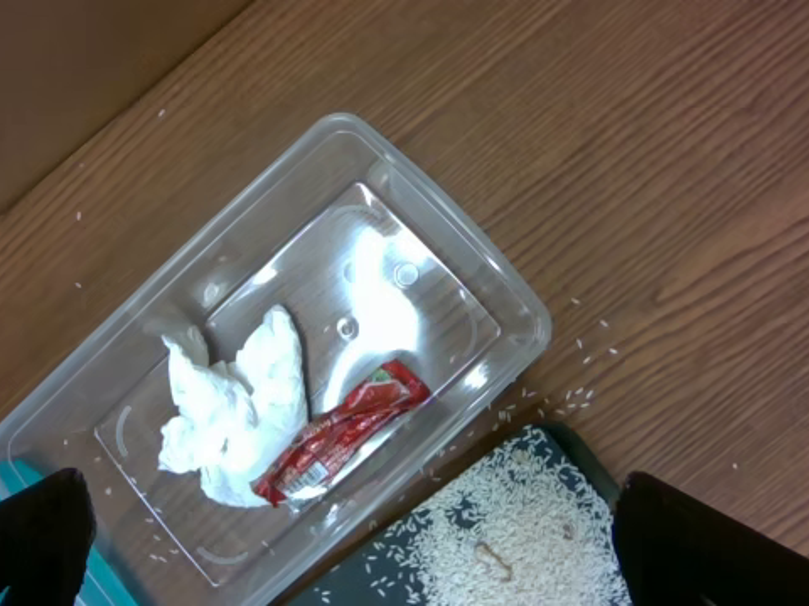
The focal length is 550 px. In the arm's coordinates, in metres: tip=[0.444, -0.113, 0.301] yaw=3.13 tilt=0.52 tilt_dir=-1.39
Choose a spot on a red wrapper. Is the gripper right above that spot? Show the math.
Red wrapper: pixel (391, 393)
Spot straight below the gripper: (398, 383)
Gap right in the picture ≈ -0.004 m
Gap up in the picture ≈ -0.006 m
Picture right, in the arm's axes = (cos(yaw), sin(yaw)) = (cos(3.13), sin(3.13)) = (-1.000, 0.012)
Picture up, in the arm's axes = (-sin(yaw), cos(yaw)) = (-0.012, -1.000)
Move = gap right · picture right + gap up · picture up = -0.004 · (-1.000, 0.012) + (-0.006) · (-0.012, -1.000) = (0.004, 0.006) m
Goal = tip + move = (0.444, -0.113) + (0.004, 0.006) = (0.448, -0.107) m
Distance to move = √(0.004² + 0.006²) = 0.007 m
Lined up (within 0.02 m)? 0.007 < 0.02, so yes
